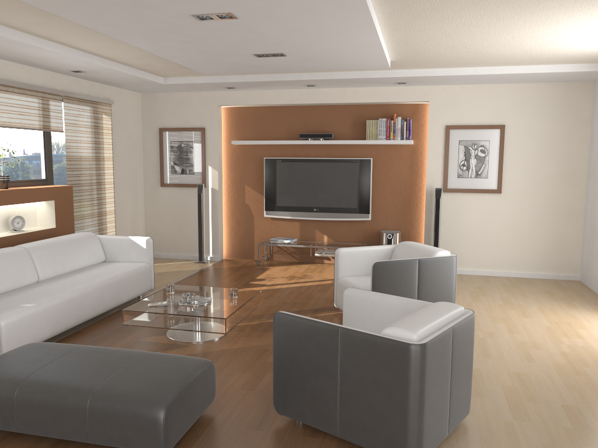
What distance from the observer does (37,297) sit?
4238 mm

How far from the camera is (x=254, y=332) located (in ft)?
15.0

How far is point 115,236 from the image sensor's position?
5.81 meters

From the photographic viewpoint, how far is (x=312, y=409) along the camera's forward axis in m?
2.84

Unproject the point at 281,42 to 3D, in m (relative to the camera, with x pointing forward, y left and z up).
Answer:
(4.42, 0.15, 1.55)

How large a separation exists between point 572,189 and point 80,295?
5871mm

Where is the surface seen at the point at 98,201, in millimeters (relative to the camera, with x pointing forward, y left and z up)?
(6850, 2653, 297)

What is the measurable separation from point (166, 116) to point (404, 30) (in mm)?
4498

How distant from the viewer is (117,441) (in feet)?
8.52

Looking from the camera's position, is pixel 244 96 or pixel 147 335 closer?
pixel 147 335

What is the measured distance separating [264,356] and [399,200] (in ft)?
13.1

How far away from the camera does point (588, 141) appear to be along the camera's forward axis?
649 cm

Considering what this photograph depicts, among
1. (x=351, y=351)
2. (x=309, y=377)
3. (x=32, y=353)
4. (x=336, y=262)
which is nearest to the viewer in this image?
(x=351, y=351)

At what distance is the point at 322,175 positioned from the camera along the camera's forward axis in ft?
24.5

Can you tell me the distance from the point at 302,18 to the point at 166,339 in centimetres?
279

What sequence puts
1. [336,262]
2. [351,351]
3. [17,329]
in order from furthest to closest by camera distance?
[336,262]
[17,329]
[351,351]

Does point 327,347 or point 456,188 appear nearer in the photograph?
point 327,347

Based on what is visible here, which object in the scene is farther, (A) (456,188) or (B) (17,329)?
(A) (456,188)

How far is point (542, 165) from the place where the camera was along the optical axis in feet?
21.8

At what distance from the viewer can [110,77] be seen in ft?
20.7

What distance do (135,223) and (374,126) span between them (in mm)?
3798

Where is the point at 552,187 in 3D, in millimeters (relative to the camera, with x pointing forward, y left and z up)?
(6641, -3254, 468)

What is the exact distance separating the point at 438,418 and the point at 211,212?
5.64m
